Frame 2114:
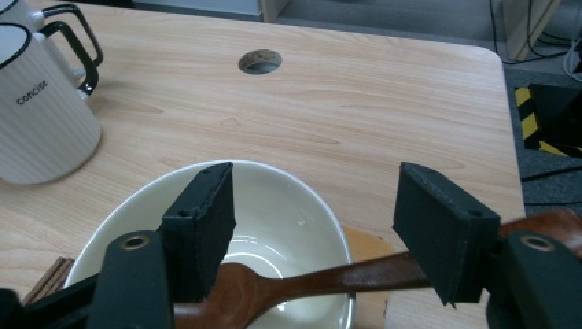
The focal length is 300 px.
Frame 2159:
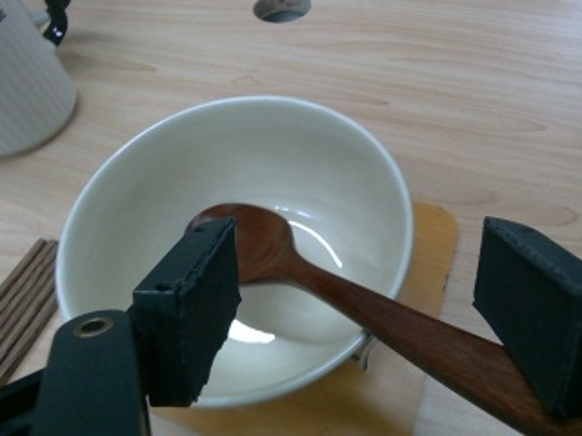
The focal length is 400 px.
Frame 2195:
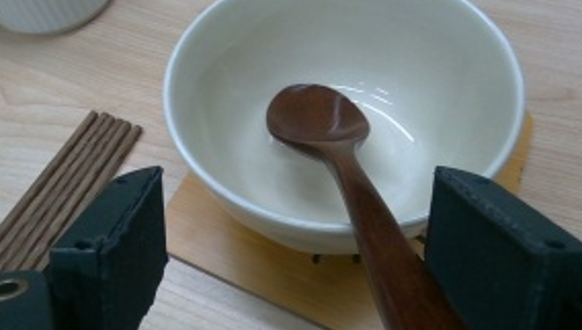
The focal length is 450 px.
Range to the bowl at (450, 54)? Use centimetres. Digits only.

18.1

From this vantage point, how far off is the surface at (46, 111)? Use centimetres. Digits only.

24.1

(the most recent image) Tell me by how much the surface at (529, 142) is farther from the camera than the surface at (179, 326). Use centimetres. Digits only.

3.9

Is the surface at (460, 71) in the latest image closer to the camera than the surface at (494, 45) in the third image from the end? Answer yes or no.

yes

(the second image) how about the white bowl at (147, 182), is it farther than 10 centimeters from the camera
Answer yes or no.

yes

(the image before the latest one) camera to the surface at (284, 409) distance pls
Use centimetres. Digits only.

16.3

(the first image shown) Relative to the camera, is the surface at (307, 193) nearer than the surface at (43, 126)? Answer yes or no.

yes

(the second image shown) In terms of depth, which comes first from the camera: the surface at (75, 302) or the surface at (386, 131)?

surface at (75, 302)

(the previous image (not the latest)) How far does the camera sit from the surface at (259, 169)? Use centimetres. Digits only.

19.1

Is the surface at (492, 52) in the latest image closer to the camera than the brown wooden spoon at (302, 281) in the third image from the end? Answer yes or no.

no

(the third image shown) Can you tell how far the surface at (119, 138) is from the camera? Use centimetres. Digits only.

22.5

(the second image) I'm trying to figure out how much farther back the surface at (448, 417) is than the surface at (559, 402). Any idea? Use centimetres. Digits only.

9.2

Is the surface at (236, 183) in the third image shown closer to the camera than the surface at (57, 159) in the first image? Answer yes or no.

yes

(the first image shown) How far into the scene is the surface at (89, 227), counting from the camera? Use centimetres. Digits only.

21.9

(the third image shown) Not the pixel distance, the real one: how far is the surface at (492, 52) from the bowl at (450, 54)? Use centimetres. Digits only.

2.1

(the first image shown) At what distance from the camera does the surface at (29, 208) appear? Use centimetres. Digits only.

23.3

